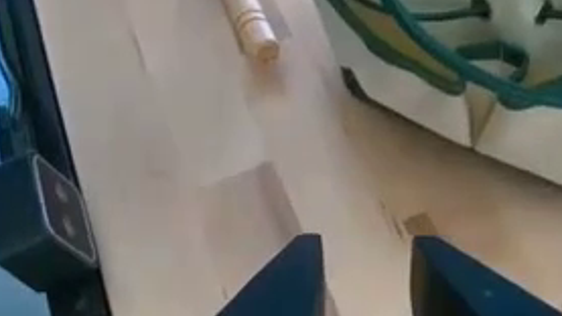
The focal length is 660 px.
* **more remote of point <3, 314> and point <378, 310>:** point <3, 314>
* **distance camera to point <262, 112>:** 34 centimeters
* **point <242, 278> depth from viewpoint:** 30 centimeters
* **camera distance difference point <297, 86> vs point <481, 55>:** 13 centimeters
